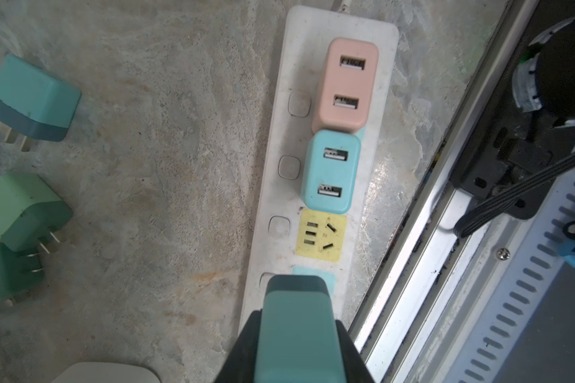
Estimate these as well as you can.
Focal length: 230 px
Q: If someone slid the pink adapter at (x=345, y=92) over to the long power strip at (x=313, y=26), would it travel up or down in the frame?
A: up
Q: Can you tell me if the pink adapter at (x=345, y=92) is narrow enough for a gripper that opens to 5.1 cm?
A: yes
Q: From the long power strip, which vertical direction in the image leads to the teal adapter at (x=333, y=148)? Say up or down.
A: down
